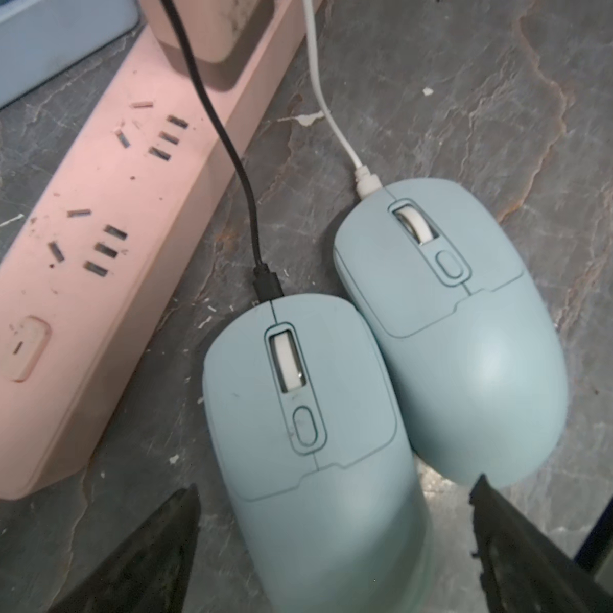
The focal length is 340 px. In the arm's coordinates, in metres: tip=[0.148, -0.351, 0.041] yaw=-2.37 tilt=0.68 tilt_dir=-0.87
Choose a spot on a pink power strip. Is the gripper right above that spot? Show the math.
Pink power strip: at (21, 397)
Going straight down, the gripper lands at: (333, 503)
Gap right in the picture: about -0.094 m
Gap up in the picture: about 0.026 m
Picture right, in the arm's axes = (cos(yaw), sin(yaw)) = (cos(-2.37), sin(-2.37)) = (-0.717, -0.697)
Picture up, in the arm's axes = (-sin(yaw), cos(yaw)) = (0.697, -0.717)
Move = gap right * picture right + gap up * picture up = -0.094 * (-0.717, -0.697) + 0.026 * (0.697, -0.717) = (0.086, 0.047) m
New position = tip + move = (0.148, -0.351) + (0.086, 0.047) = (0.234, -0.304) m
Distance to move = sqrt(0.086^2 + 0.047^2) = 0.098 m
Lined up (within 0.02 m)? 0.098 >= 0.02, so no
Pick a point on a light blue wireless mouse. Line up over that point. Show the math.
Light blue wireless mouse: at (429, 264)
Going straight down, the gripper lands at: (333, 503)
Gap right in the picture: about 0.032 m
Gap up in the picture: about 0.065 m
Picture right, in the arm's axes = (cos(yaw), sin(yaw)) = (cos(-2.37), sin(-2.37)) = (-0.717, -0.697)
Picture up, in the arm's axes = (-sin(yaw), cos(yaw)) = (0.697, -0.717)
Move = gap right * picture right + gap up * picture up = 0.032 * (-0.717, -0.697) + 0.065 * (0.697, -0.717) = (0.022, -0.069) m
New position = tip + move = (0.148, -0.351) + (0.022, -0.069) = (0.170, -0.420) m
Distance to move = sqrt(0.022^2 + (-0.069)^2) = 0.072 m
Lined up before moving (within 0.02 m)? 0.072 >= 0.02, so no
